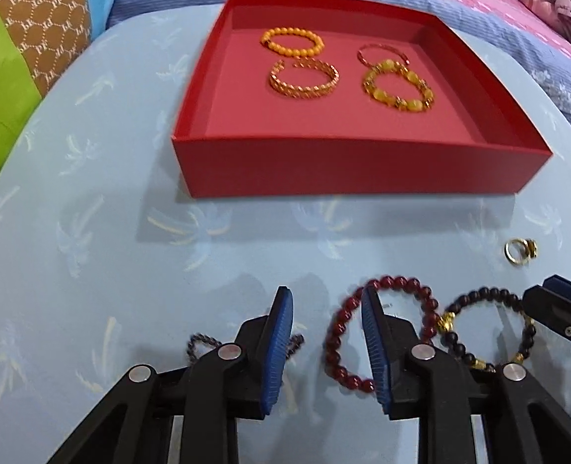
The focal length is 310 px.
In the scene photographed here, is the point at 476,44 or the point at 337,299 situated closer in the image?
the point at 337,299

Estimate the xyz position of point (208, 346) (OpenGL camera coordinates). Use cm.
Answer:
(-3.8, -5.5, -13.8)

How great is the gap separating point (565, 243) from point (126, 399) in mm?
290

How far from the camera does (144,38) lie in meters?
0.29

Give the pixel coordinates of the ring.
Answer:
(519, 251)

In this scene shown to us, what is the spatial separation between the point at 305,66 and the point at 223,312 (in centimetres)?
22.4

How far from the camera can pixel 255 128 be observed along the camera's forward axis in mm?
206

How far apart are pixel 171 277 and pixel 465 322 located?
0.16 metres

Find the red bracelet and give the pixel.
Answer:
(348, 329)

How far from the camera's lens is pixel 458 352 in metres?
0.14

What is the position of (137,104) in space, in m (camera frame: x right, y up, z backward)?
(-0.130, 0.104, -0.222)

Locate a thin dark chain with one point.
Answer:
(194,342)

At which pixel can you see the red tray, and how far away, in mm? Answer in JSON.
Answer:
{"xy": [350, 170], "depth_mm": 159}

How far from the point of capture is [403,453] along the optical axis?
11.2 cm

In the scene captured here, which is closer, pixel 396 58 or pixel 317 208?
pixel 317 208

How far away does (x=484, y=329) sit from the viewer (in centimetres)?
14.2

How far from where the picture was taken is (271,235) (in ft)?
0.56

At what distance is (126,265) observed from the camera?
156 mm

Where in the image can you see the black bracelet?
[484,297]

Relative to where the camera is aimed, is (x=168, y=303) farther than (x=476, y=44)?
No

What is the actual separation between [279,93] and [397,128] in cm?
9.9

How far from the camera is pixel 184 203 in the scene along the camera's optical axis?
0.581 ft
